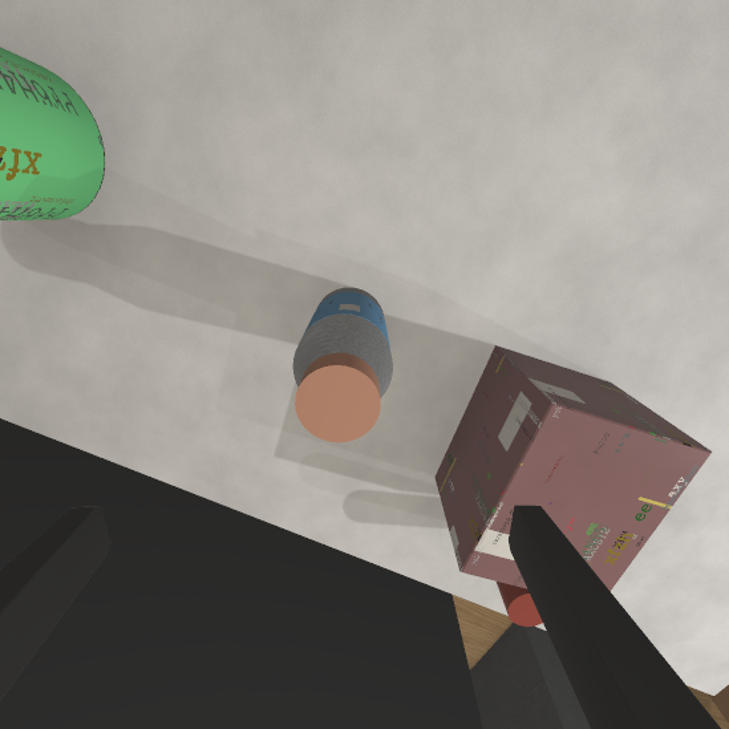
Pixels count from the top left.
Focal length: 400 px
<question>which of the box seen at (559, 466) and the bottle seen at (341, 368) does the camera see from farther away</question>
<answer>The box</answer>
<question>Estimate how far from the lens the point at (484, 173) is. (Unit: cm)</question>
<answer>~22.0 centimeters</answer>
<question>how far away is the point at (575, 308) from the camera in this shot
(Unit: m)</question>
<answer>~0.246 meters</answer>
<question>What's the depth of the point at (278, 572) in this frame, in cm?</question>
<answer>~67.8 centimeters</answer>
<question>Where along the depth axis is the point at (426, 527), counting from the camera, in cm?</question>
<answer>~30.5 centimeters</answer>
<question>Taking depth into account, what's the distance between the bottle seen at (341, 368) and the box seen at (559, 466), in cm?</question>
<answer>~12.0 centimeters</answer>
